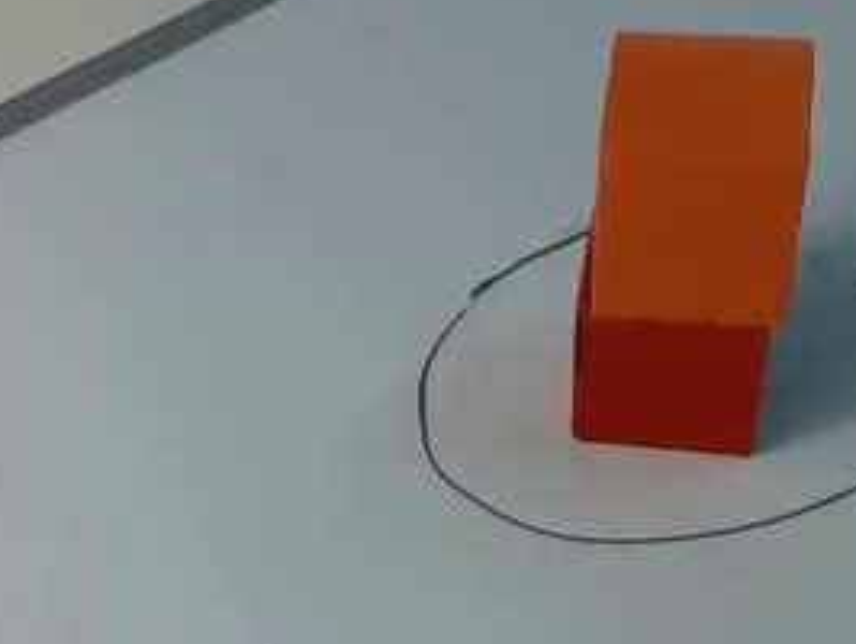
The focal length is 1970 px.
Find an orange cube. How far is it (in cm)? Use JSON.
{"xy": [706, 181], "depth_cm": 47.6}
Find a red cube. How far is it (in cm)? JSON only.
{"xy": [664, 381], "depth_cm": 51.8}
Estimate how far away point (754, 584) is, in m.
0.508
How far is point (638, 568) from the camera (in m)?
0.512
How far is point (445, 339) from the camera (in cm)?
57.4
